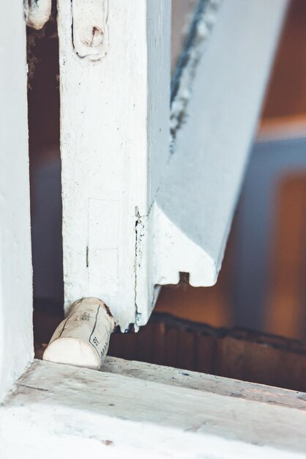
Compute the depth of the surface at (146, 262) in camera coordinates. Report lengths in metres. Tell me briefly.
The surface at (146, 262) is at a depth of 0.435 m.

What is the distance between the camera and the wine cork at pixel (82, 335) (metres)? Use a full sentence.
The camera sees the wine cork at pixel (82, 335) at a depth of 0.404 m.

Can you tell how far the surface at (129, 259) is from the camera (metres)? Use a full sentence.
The camera sees the surface at (129, 259) at a depth of 0.433 m.

How far do you reckon the surface at (225, 386) is from the wine cork at pixel (82, 335) (metres)? Use a full sentence.
The wine cork at pixel (82, 335) lies at a distance from the surface at (225, 386) of about 0.066 m.

Tell me the distance from the camera to the surface at (225, 386). Report lengths in metres. Use a full sentence.
The range from the camera to the surface at (225, 386) is 0.404 m.

